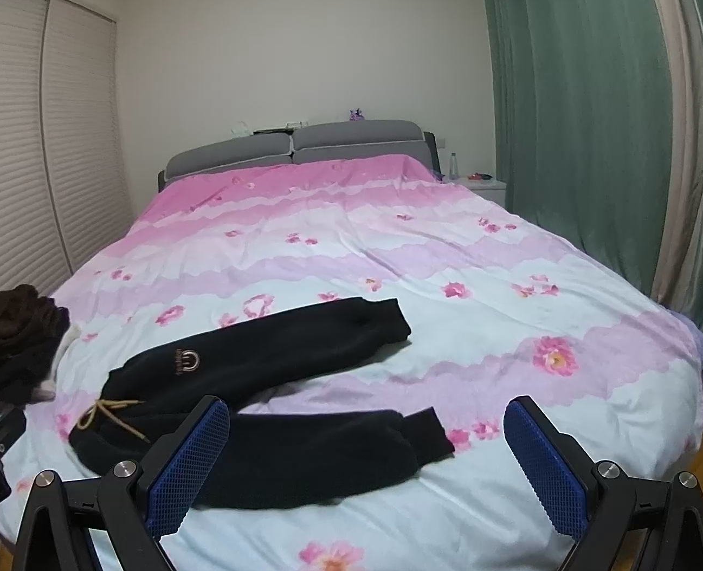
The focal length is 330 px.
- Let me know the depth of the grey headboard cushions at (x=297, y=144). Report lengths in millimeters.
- About 2056 mm
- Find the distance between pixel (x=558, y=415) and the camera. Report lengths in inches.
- About 14.2 in
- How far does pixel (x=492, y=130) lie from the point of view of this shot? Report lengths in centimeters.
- About 229.2 cm
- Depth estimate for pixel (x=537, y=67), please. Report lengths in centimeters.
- About 149.1 cm
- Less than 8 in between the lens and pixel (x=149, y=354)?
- No
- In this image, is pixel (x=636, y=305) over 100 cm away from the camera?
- No
